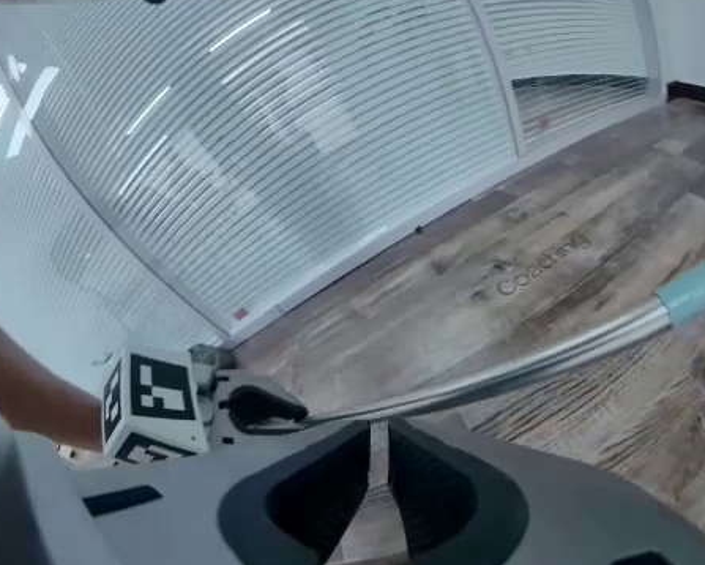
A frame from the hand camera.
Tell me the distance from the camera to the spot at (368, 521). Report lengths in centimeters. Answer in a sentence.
The distance from the camera to the spot at (368, 521) is 23.8 cm.
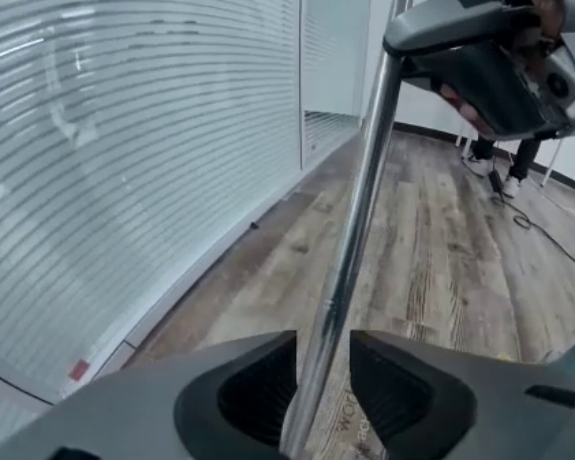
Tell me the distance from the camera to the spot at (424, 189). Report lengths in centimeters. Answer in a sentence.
The distance from the camera to the spot at (424, 189) is 81.3 cm.
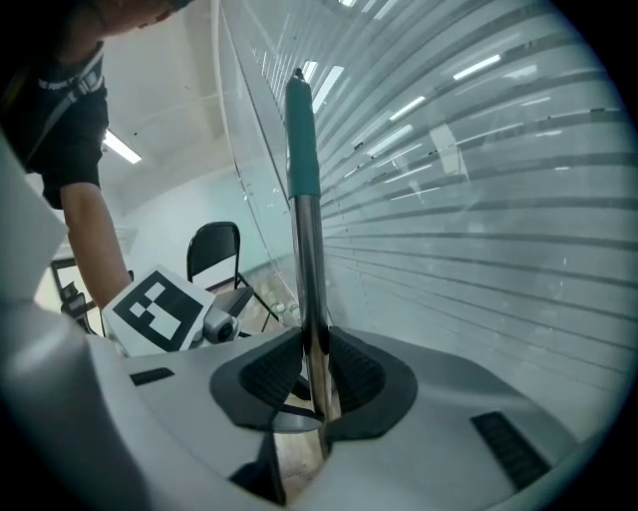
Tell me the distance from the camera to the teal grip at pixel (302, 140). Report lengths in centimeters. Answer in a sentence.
The distance from the camera to the teal grip at pixel (302, 140) is 8.7 cm.
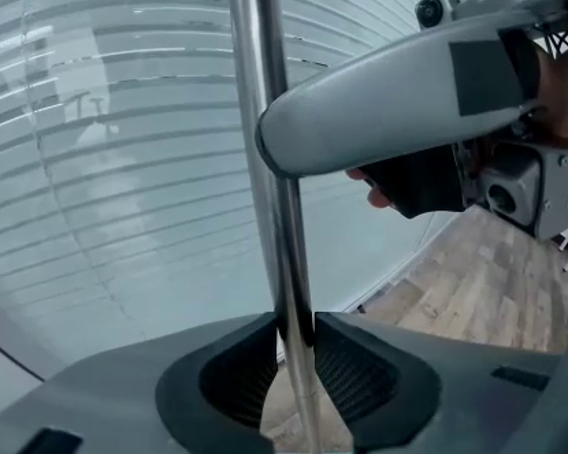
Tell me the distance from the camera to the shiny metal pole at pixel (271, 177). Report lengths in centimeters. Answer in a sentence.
The distance from the camera to the shiny metal pole at pixel (271, 177) is 8.4 cm.
